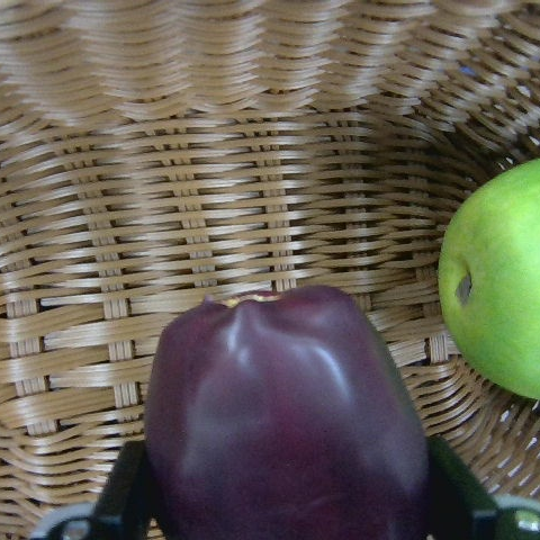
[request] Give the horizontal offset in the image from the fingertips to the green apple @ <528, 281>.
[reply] Right 7.3 cm
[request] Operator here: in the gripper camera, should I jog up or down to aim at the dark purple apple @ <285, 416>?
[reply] Up
